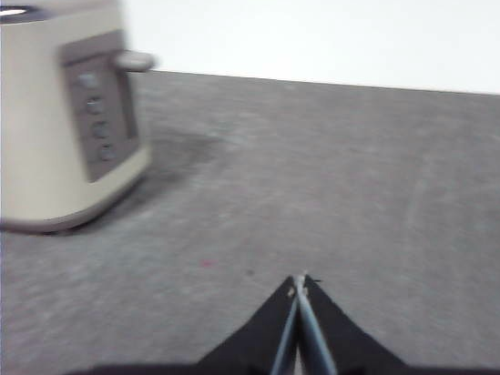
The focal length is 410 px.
Robot, how far forward along the gripper's axis is the toaster from your fingertips?
A: 8.5 inches
B: 13.6 inches
C: 5.3 inches
Answer:
A: 8.5 inches
In which direction and by how much should the end effector translate sideways to align with the toaster?
A: 6.9 inches left
B: 6.9 inches right
Answer:
A: 6.9 inches left
